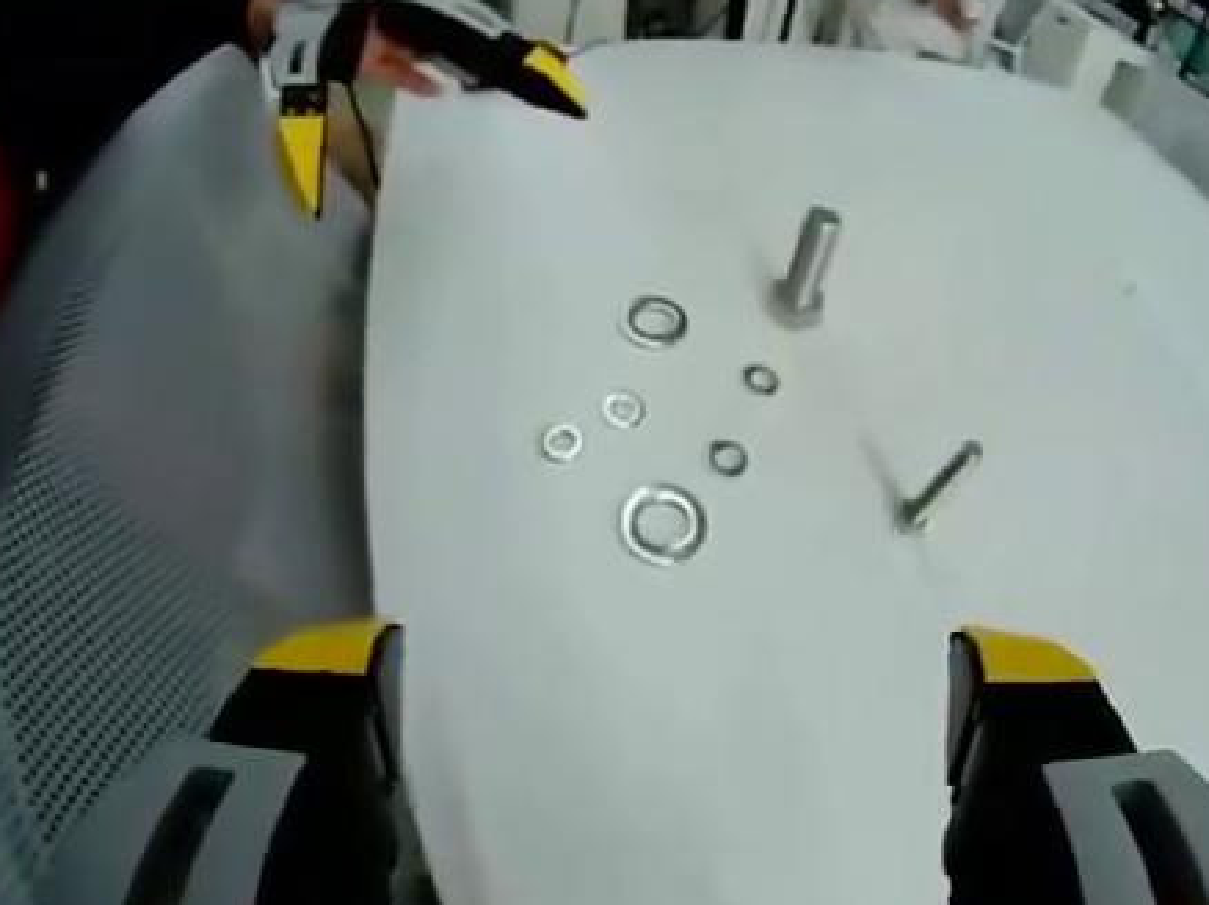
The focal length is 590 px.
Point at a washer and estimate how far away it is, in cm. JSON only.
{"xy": [663, 525], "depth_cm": 23.7}
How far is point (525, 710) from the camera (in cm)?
18.5
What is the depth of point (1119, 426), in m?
0.289
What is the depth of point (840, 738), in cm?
18.3
